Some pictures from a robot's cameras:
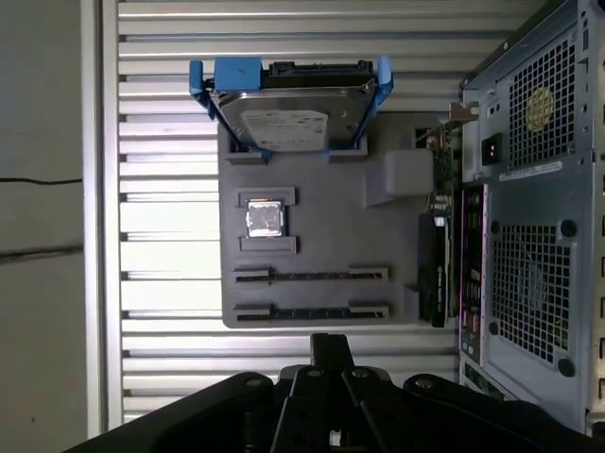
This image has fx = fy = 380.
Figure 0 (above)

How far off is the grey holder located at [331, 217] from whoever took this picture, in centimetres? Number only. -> 36.2
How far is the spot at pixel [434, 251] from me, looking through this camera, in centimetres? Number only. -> 29.3
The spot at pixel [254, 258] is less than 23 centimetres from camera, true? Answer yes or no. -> no
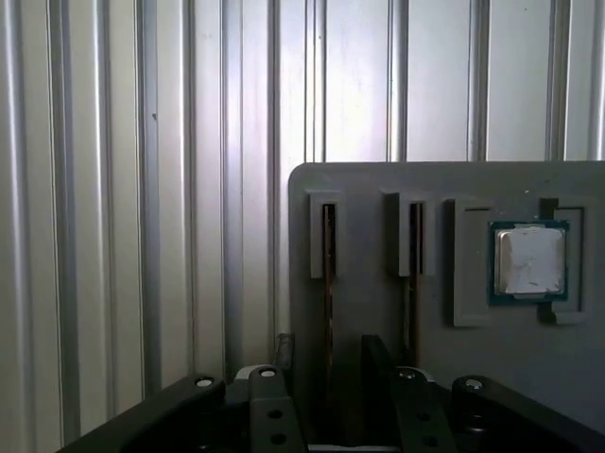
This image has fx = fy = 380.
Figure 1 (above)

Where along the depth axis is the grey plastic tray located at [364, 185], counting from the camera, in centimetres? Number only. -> 17.0
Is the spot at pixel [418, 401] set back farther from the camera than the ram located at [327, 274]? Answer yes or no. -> no
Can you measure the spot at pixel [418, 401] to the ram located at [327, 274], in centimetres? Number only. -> 7.1
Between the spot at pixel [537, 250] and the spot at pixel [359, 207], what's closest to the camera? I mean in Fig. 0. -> spot at pixel [537, 250]
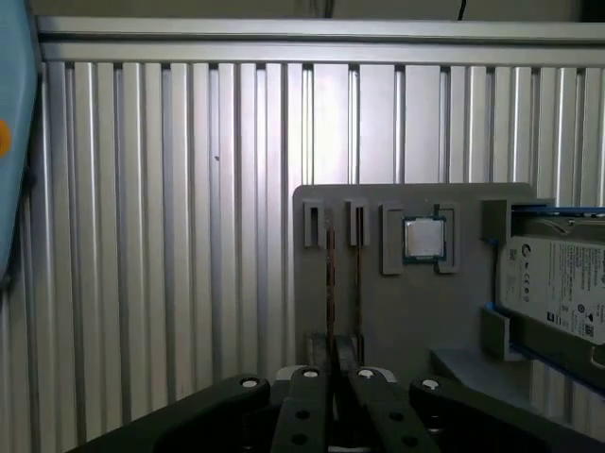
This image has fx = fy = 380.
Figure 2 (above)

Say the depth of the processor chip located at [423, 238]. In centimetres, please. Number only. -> 30.4
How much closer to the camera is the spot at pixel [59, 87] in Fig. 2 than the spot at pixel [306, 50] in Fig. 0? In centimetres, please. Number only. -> 6.1
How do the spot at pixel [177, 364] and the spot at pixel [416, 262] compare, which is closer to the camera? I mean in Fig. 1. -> spot at pixel [416, 262]
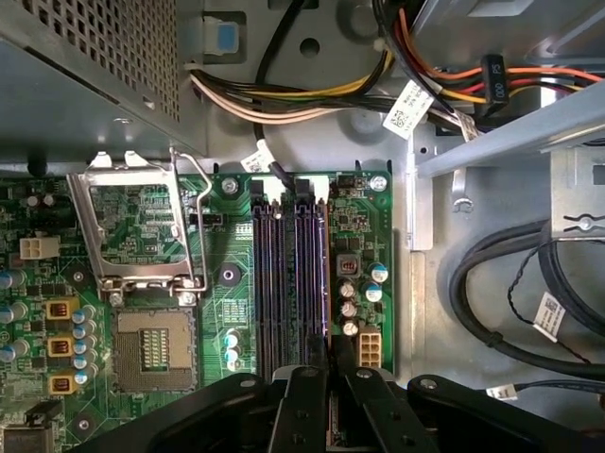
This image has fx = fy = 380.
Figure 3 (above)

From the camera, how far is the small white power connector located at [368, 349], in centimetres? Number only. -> 17.2
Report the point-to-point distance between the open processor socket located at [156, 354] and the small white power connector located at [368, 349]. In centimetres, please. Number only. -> 10.3
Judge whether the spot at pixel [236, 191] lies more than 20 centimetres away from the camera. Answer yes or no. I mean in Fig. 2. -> yes
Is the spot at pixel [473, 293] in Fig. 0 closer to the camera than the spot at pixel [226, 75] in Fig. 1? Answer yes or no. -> no
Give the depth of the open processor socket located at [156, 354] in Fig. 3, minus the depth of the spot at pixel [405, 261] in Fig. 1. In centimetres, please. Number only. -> 3.0
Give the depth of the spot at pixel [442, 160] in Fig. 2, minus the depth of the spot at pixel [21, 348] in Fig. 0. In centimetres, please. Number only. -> -85.6
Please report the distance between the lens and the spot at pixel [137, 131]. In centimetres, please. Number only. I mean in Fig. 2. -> 31.2
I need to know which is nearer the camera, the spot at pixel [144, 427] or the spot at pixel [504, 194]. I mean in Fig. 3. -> spot at pixel [144, 427]
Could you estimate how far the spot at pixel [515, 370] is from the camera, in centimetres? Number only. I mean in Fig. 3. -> 19.6
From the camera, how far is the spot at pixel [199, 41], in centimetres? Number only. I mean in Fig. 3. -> 18.1
